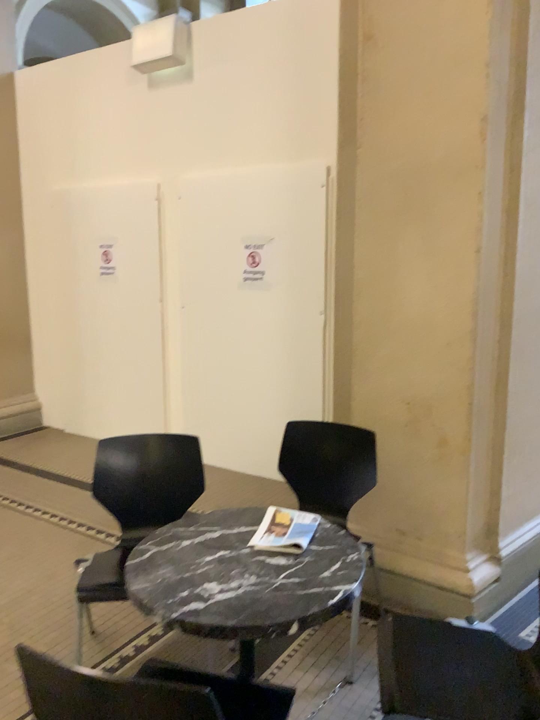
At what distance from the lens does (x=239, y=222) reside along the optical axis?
407 cm

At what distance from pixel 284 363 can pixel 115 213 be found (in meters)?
1.87

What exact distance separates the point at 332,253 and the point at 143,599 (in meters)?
2.35

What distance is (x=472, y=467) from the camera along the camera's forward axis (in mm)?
2568

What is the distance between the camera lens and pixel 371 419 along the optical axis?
2711mm

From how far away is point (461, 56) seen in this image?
2.27 m

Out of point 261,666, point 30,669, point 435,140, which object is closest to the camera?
point 30,669

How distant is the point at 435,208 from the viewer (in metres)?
2.41

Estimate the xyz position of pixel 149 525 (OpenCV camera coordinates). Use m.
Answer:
(-0.48, 0.67, 2.38)

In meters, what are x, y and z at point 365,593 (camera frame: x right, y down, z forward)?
(0.43, 1.06, 2.72)

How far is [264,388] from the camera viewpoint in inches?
163

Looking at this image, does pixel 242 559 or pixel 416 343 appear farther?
pixel 416 343

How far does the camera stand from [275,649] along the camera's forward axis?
229 cm

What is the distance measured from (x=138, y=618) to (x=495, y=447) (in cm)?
169

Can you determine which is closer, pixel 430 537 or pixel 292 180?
pixel 430 537

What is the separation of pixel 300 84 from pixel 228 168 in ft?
2.38

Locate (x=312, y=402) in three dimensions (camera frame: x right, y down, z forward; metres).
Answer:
(0.27, 0.29, 3.93)

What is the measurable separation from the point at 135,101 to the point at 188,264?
4.29ft

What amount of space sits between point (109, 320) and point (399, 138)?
10.2ft

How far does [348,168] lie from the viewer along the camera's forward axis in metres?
2.58

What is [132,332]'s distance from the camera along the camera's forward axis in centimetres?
476

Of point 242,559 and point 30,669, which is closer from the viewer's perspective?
point 30,669

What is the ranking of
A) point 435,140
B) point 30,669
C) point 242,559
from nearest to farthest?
point 30,669 < point 242,559 < point 435,140
